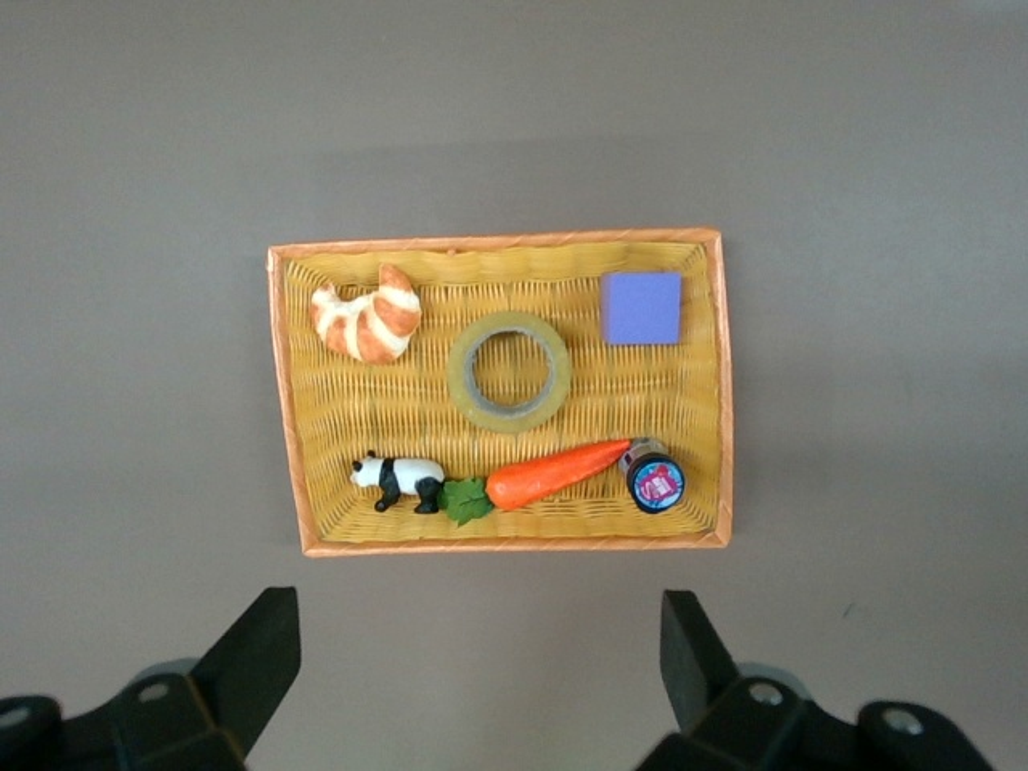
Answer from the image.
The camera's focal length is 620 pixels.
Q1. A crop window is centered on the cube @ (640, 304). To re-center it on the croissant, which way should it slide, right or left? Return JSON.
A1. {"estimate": "left"}

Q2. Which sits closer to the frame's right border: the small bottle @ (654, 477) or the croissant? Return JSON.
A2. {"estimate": "the small bottle"}

